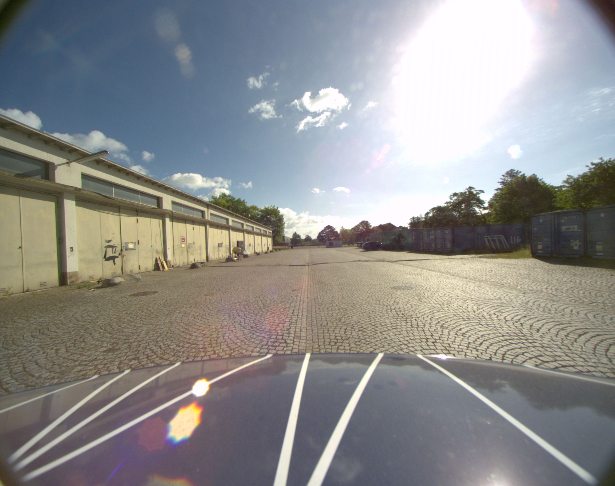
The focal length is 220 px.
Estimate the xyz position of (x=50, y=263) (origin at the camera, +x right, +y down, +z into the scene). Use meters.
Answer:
(-9.77, 0.67, 8.18)

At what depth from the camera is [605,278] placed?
7.15 metres

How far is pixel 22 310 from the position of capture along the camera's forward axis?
229 inches

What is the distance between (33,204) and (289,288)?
31.5 ft

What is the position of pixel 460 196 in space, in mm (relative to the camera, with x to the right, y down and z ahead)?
(36853, -11827, 52506)

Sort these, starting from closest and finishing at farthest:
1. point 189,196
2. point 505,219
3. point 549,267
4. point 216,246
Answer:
1. point 549,267
2. point 189,196
3. point 216,246
4. point 505,219

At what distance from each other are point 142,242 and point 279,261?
10.8 meters

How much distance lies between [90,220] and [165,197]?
5307 mm

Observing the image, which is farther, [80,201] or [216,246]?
[216,246]

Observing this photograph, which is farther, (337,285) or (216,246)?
(216,246)

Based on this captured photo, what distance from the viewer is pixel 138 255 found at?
40.4 feet

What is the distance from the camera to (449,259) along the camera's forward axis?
15.6 metres

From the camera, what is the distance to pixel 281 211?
65104 millimetres

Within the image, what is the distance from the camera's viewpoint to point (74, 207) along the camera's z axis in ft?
29.7

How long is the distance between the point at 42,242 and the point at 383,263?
1723 cm

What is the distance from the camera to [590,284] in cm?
658

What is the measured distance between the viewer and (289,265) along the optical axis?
1656 centimetres

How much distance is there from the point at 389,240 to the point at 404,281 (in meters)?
29.5

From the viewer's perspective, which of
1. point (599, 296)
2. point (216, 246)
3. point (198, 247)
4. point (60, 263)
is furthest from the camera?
point (216, 246)

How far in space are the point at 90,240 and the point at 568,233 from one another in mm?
23538

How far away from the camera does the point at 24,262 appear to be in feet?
24.3

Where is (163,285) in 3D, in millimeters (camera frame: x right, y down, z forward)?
(-6037, 1672, 8964)

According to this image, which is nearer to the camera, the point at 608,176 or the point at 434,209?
the point at 608,176
